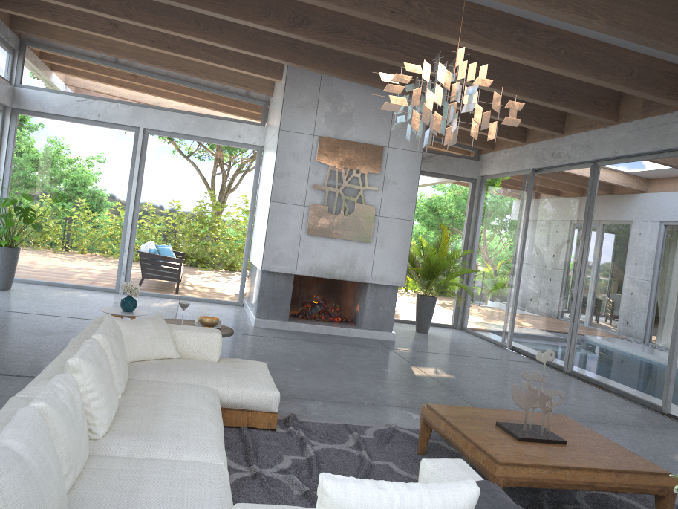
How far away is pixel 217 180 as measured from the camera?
35.4ft

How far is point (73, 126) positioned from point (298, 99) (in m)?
3.90

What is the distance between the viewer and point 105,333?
3.62 meters

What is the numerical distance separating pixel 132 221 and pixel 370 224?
13.1ft

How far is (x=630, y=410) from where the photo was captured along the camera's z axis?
6.75m

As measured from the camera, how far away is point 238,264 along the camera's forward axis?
10940 millimetres

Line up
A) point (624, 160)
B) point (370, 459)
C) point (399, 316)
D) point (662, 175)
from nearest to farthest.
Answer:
point (370, 459) < point (662, 175) < point (624, 160) < point (399, 316)

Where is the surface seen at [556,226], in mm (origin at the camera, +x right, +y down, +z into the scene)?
(3037, -395, 9257)

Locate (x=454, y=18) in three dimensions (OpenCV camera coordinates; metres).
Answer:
(1.08, -2.21, 6.17)

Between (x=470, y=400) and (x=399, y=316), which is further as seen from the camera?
(x=399, y=316)

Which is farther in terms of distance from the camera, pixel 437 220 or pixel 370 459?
pixel 437 220

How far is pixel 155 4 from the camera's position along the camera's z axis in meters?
7.82

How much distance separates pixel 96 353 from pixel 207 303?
7542 millimetres

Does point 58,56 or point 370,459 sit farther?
point 58,56

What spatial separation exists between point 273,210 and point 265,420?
4775 millimetres

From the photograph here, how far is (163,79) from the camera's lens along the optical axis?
10495mm

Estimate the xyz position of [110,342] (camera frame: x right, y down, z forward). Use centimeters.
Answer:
(-126, 49, 361)

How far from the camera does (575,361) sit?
8435mm

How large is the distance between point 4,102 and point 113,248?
2698 millimetres

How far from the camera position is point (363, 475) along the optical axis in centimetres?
381

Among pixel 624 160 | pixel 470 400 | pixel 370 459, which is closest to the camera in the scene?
pixel 370 459

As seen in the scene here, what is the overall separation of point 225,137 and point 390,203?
324 cm

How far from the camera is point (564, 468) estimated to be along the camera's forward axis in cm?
341
